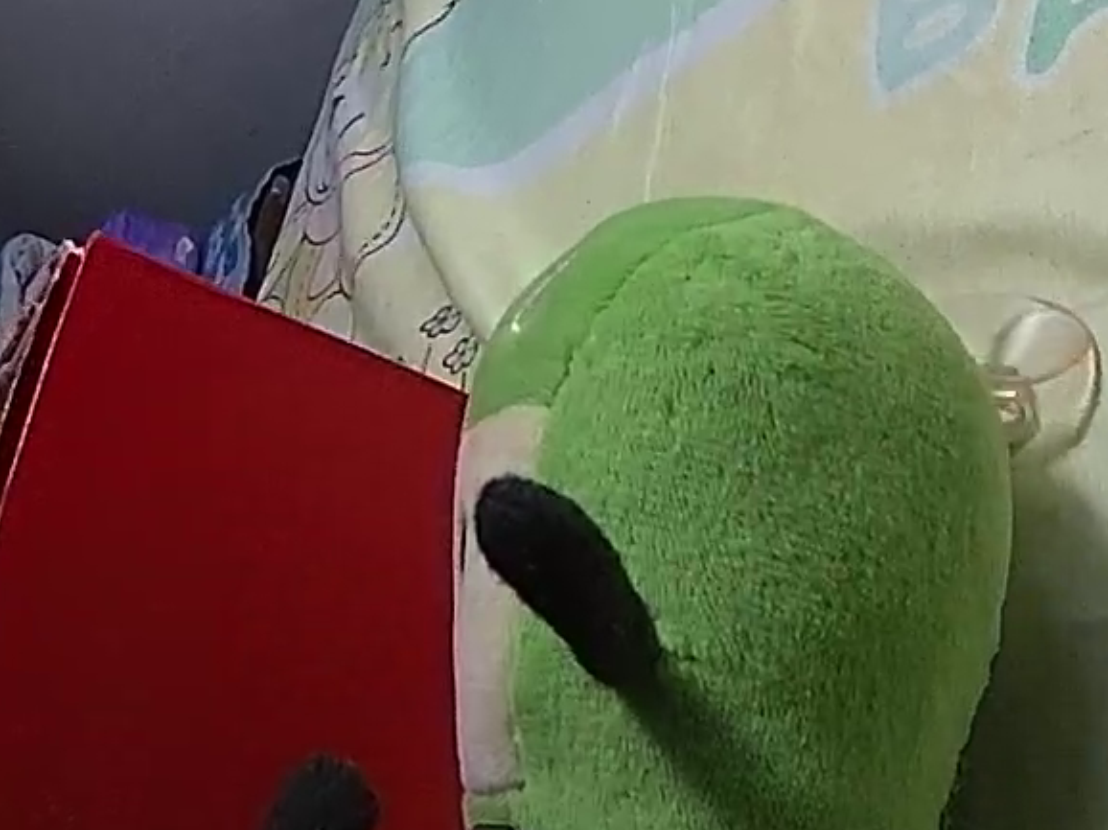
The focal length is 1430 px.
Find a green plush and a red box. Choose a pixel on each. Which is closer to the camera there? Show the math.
Green plush: pixel (737, 461), depth ~ 13.1 cm
Red box: pixel (204, 591), depth ~ 25.3 cm
Depths: 13.1 < 25.3
Closer: green plush
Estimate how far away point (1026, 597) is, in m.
0.209
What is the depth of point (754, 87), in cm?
32.7
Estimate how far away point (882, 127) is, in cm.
27.9
